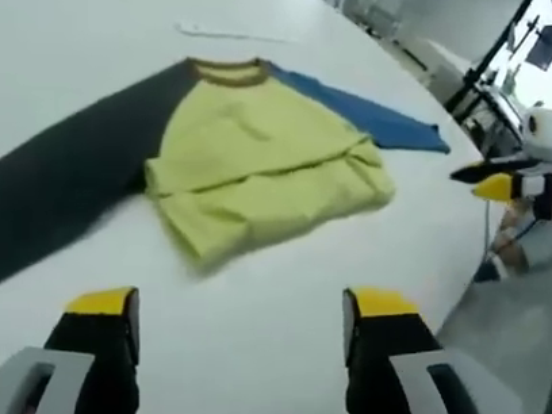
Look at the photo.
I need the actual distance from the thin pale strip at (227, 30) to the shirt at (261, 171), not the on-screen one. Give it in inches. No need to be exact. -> 14 inches
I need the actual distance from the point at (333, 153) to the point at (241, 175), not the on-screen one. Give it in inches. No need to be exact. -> 5 inches
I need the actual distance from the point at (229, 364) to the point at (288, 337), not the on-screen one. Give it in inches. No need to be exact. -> 2 inches
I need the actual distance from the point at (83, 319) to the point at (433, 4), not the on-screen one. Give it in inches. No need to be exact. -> 215 inches
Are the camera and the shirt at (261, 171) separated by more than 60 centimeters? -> no
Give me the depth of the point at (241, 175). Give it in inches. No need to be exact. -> 11 inches
